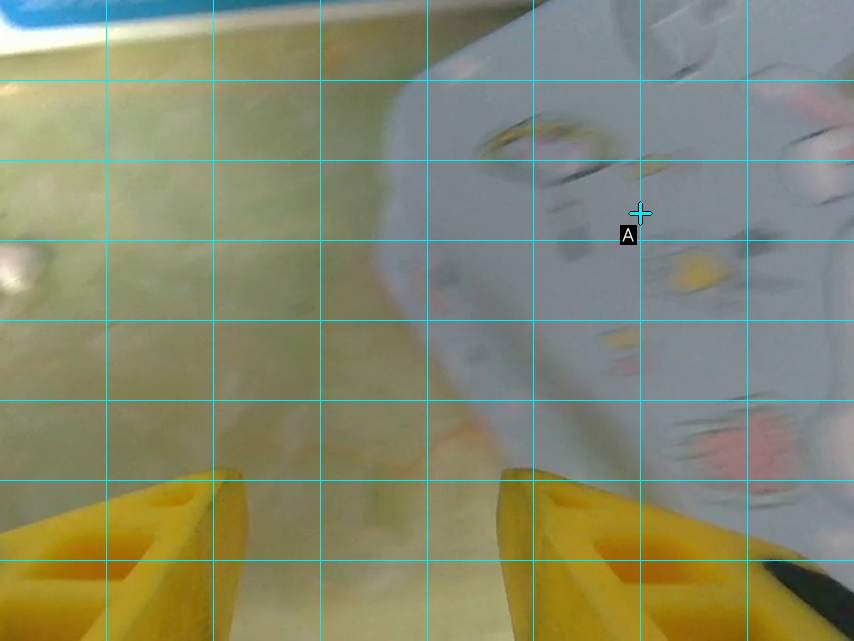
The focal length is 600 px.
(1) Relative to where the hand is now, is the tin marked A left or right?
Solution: Right
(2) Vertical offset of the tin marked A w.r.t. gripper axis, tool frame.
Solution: Up: 3.3 centimetres
